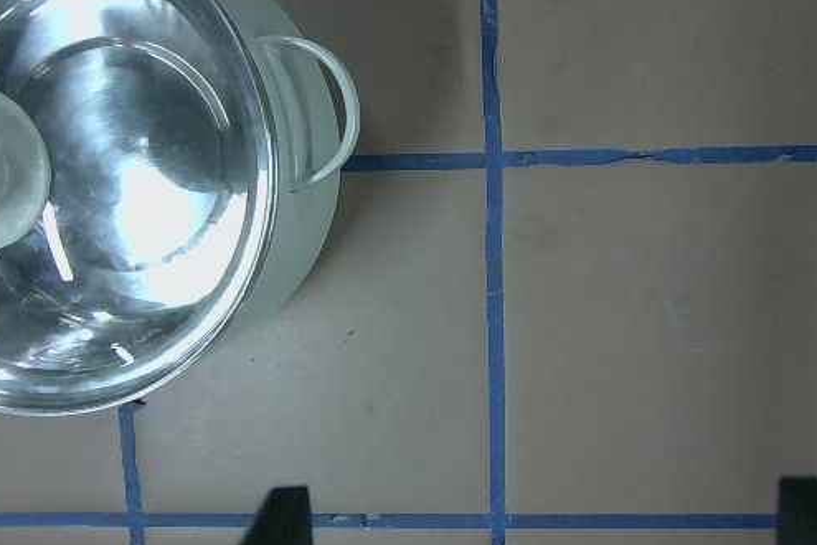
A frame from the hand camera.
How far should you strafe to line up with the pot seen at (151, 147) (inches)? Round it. Left 8 in.
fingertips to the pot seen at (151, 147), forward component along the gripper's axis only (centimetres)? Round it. About 28 cm.
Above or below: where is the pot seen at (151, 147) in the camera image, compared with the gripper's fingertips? Above.
